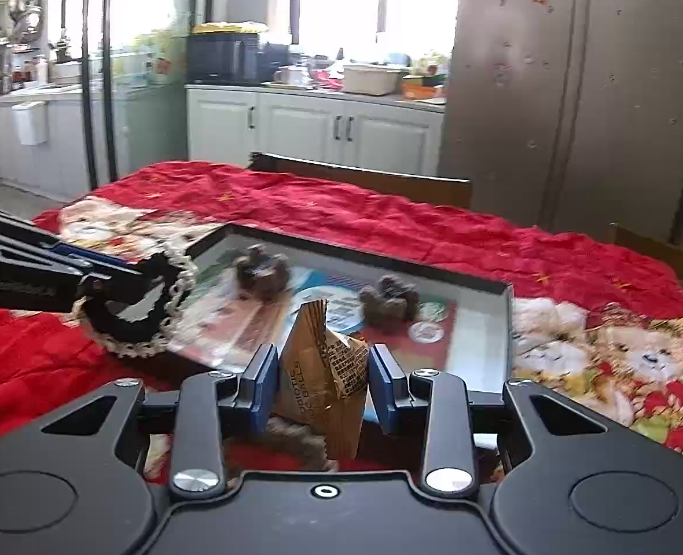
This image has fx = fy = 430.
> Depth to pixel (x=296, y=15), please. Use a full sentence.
From the viewpoint of this photo, pixel (x=296, y=15) is 2104 mm away.
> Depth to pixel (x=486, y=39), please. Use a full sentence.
From the viewpoint of this photo, pixel (x=486, y=39) is 1171 mm away.
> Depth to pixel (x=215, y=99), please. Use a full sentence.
From the viewpoint of this photo, pixel (x=215, y=99) is 1981 mm away.
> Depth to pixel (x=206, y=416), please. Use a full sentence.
From the viewpoint of this photo, pixel (x=206, y=416) is 75 mm away.
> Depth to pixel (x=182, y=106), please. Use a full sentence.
From the viewpoint of this photo, pixel (x=182, y=106) is 2165 mm away.
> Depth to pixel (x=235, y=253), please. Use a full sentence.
From the viewpoint of this photo, pixel (x=235, y=253) is 479 mm away.
